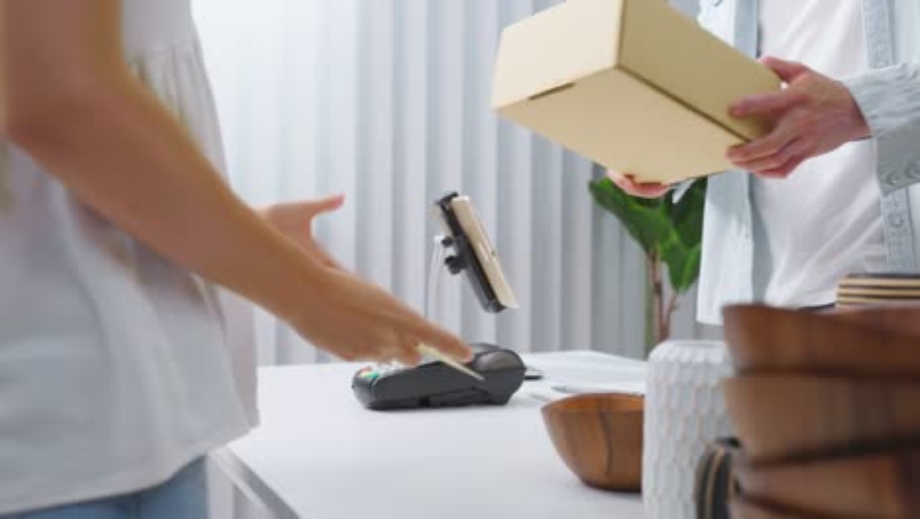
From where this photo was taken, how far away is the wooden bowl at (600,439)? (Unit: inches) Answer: About 61.2 in
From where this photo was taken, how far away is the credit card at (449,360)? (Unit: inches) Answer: About 57.9 in
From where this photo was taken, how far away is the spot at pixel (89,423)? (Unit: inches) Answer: About 46.4 in
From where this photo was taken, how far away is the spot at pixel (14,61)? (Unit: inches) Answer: About 44.5 in
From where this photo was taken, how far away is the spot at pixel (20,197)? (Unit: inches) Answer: About 47.5 in
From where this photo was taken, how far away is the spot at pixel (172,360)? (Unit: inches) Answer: About 48.7 in
